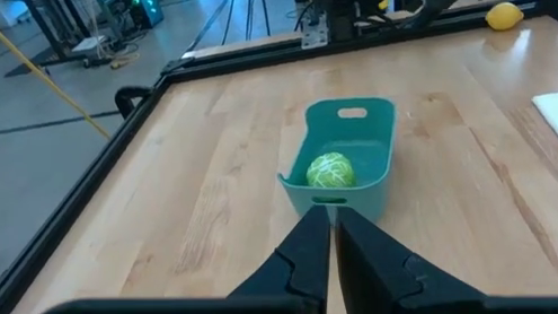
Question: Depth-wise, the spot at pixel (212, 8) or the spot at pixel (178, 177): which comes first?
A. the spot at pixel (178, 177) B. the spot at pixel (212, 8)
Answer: A. the spot at pixel (178, 177)

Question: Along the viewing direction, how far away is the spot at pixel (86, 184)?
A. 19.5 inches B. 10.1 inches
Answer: A. 19.5 inches

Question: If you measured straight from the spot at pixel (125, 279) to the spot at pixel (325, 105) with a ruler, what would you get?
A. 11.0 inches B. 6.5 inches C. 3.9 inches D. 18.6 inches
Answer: A. 11.0 inches

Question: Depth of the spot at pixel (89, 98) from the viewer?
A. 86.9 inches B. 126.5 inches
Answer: B. 126.5 inches

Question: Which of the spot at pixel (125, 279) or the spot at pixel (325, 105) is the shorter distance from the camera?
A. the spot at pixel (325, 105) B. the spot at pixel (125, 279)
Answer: B. the spot at pixel (125, 279)

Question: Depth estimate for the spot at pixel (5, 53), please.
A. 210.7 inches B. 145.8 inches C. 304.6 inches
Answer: A. 210.7 inches

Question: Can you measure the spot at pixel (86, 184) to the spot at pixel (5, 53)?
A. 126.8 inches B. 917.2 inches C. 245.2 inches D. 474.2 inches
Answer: C. 245.2 inches

